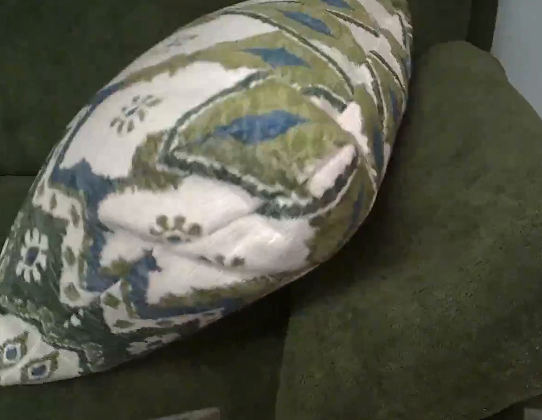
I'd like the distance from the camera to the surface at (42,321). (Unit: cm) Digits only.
39.0
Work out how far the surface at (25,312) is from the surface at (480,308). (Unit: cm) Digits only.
36.9
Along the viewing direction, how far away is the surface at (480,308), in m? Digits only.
0.240
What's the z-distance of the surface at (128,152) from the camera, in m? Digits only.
0.284
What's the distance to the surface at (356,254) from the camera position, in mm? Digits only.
350
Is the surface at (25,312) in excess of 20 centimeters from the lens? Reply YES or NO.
YES.
